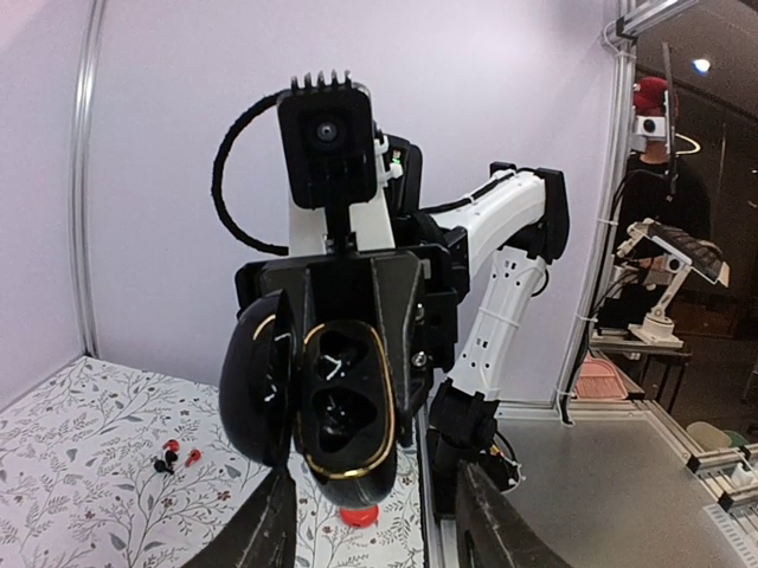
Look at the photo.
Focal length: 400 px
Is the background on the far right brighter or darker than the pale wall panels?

Darker

how far to strafe and how far to raise or lower to aim at the charging case seen at [344, 402]

0.3 inches to the left and 0.7 inches up to line up with the charging case seen at [344, 402].

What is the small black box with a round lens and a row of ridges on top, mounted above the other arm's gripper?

A camera

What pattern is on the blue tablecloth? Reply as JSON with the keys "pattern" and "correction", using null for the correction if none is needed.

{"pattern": "leafy branches", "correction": "The tablecloth is white, not blue."}

